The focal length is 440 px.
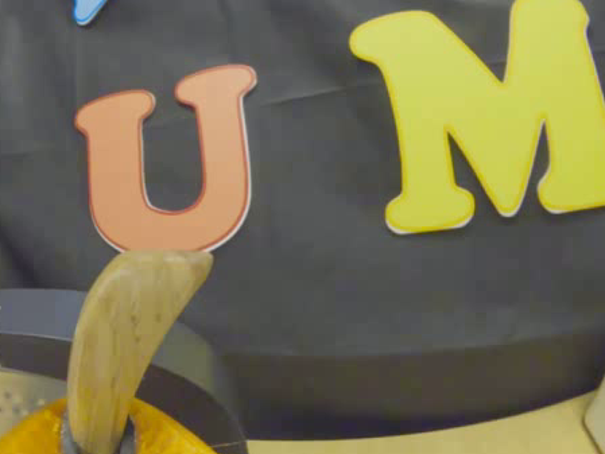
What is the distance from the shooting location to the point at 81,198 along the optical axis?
0.697 m

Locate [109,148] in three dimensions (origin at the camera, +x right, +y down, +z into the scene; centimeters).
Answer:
(-31.4, -15.3, 67.9)

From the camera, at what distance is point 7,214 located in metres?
0.723

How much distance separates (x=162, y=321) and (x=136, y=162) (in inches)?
24.48

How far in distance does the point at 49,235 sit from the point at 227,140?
15.41 inches

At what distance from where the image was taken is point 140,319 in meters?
0.104

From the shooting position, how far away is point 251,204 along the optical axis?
62.9 centimetres

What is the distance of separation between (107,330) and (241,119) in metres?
0.565

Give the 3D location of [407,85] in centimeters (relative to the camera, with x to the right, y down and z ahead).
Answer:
(15.5, -20.0, 55.4)

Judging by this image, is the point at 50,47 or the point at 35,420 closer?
the point at 35,420

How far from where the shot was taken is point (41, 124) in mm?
718

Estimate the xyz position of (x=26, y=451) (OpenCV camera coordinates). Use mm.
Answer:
(-63, 68, 83)

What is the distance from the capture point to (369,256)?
591 millimetres

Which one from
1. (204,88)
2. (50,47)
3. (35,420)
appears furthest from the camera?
(50,47)

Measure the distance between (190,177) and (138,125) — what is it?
137 mm

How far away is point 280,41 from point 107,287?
59.1 centimetres

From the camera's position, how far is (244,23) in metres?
0.611

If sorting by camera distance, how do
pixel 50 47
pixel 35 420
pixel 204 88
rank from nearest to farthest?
pixel 35 420
pixel 204 88
pixel 50 47

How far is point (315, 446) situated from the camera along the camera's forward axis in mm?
613

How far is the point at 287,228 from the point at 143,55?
15.69 inches

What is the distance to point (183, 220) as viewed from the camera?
2.149 ft

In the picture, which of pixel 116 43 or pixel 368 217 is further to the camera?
pixel 116 43

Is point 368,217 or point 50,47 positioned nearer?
point 368,217
